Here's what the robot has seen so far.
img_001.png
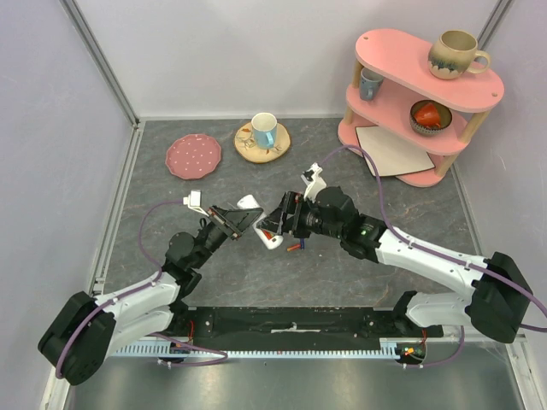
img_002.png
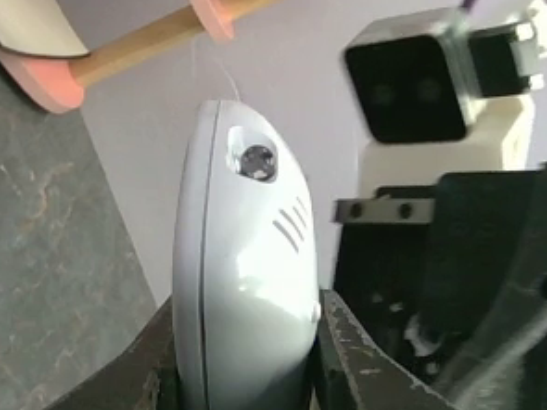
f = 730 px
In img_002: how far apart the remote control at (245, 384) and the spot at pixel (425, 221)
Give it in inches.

6.2

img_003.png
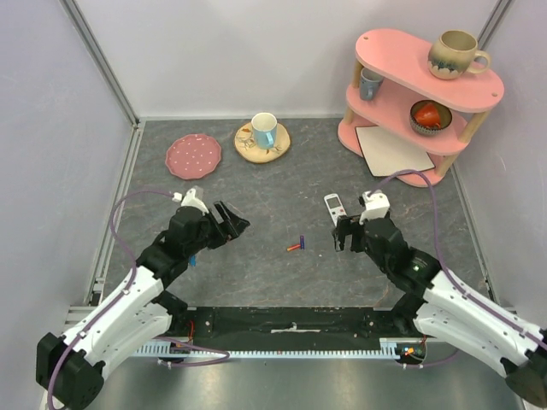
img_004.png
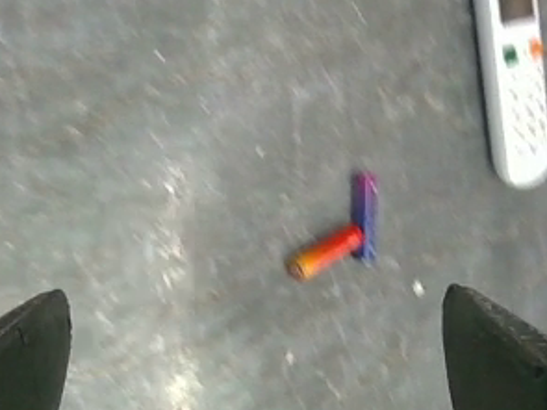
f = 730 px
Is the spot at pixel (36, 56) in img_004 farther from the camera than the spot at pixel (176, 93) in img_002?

no

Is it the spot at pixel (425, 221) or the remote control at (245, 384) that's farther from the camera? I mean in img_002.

spot at pixel (425, 221)

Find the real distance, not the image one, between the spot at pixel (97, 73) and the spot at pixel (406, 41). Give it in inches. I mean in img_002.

21.3

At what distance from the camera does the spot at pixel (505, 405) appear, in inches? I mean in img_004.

4.1

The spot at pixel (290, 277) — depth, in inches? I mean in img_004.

13.2

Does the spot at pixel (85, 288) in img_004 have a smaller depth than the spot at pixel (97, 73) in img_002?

yes

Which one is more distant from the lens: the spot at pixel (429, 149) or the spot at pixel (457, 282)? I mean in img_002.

spot at pixel (429, 149)

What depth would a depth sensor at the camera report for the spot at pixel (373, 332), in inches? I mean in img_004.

14.8

